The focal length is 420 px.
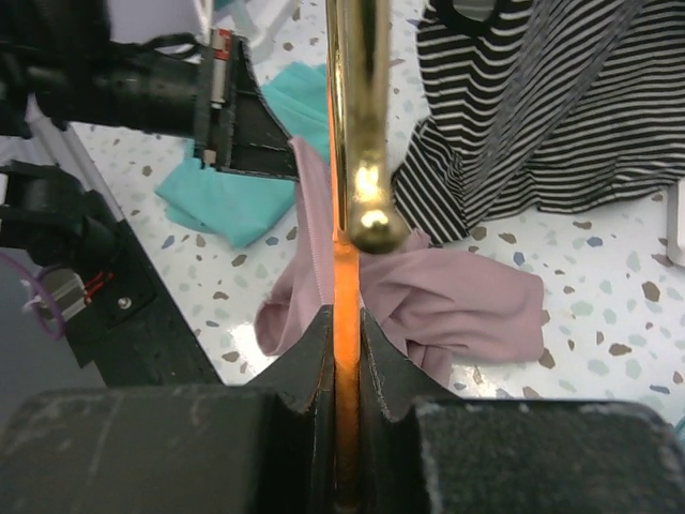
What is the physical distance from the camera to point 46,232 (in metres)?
0.410

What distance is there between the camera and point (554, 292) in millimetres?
435

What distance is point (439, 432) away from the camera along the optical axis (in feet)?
0.103

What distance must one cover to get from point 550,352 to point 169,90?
406mm

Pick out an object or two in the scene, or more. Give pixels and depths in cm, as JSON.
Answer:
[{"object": "brass hook", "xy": [361, 119], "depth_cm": 7.0}, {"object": "bar", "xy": [345, 290], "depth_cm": 10.2}]

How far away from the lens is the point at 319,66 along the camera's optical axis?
0.555 m

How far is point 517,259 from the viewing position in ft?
1.487

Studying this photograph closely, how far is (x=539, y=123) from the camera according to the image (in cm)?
37.3

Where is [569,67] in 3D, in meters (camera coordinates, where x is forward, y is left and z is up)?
(0.340, -0.179, 0.159)

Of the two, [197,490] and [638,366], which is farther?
[638,366]

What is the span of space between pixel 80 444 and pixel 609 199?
492 mm

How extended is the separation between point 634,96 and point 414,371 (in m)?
0.473

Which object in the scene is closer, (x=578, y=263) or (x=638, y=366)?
(x=638, y=366)

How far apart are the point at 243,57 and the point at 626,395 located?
444 millimetres

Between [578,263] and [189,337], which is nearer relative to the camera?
[578,263]

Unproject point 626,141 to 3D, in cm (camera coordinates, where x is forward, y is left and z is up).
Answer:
(42.6, -28.2, 12.4)

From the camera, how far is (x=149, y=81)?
0.959 feet

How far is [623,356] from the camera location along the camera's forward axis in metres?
0.403
